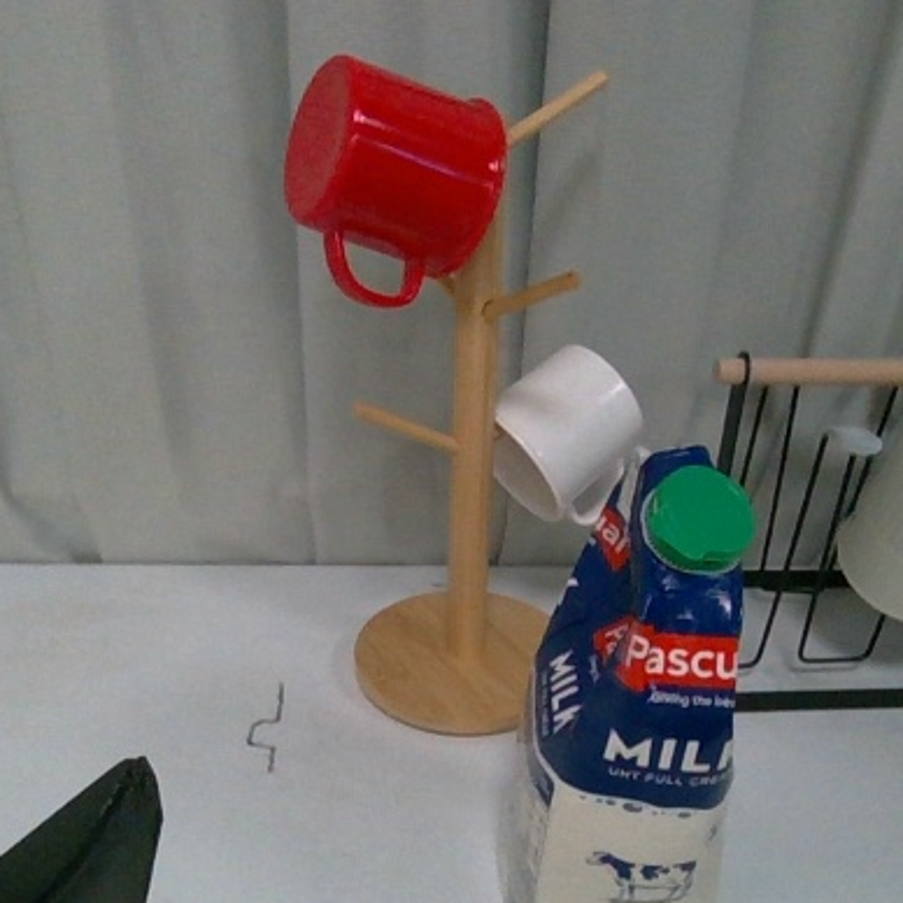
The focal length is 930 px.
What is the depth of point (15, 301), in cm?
51.4
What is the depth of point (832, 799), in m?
0.46
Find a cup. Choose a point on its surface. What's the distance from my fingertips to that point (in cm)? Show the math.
Where the fingertips would meet: at (518, 768), depth ≈ 10.2 cm
Cup: at (394, 168), depth ≈ 35.7 cm
Ahead = object depth − fingertip depth = 35.7 − 10.2 = 25.5 cm
Right of the fingertips ≈ -2.5 cm
Down from the fingertips ≈ -17.7 cm
Straight-line distance = √(ahead² + right² + down²) = √(25.5² + (-2.5)² + (-17.7)²) = 31.1 cm
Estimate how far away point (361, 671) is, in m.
0.52
